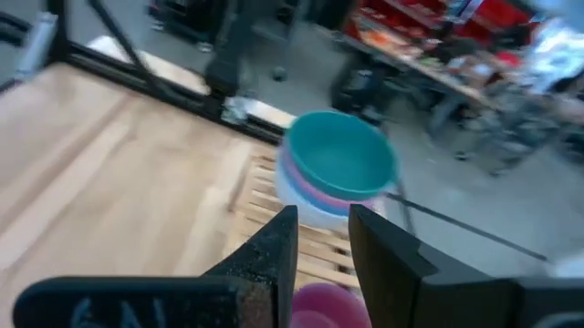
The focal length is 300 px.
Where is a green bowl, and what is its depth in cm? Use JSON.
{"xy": [343, 158], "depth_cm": 42.4}
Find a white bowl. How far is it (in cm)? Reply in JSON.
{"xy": [315, 218], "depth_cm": 35.0}
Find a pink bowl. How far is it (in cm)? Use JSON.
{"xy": [327, 306], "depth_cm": 30.2}
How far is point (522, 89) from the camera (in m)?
2.891
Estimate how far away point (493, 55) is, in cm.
355.9
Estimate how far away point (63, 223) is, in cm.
45.0
